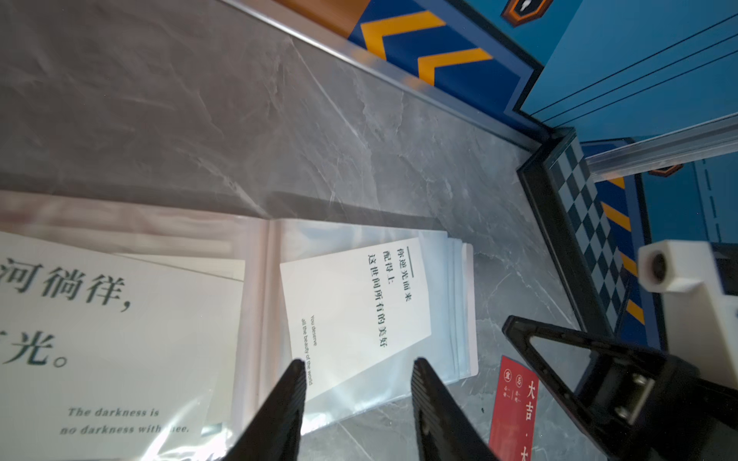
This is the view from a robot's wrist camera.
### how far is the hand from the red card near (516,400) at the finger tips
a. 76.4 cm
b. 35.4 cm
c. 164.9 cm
b

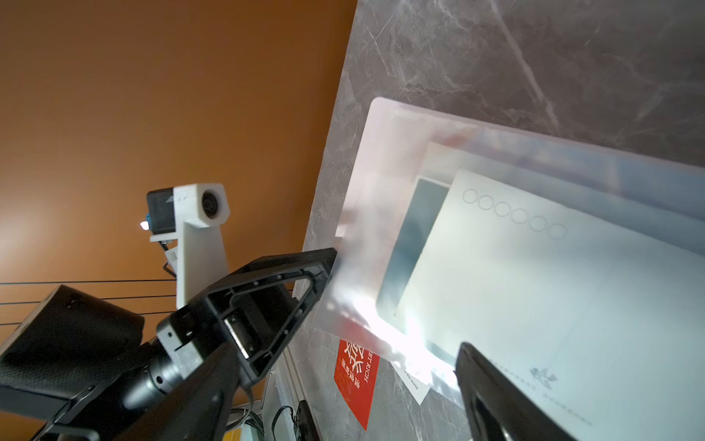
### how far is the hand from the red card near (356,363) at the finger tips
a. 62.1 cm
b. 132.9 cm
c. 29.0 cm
c

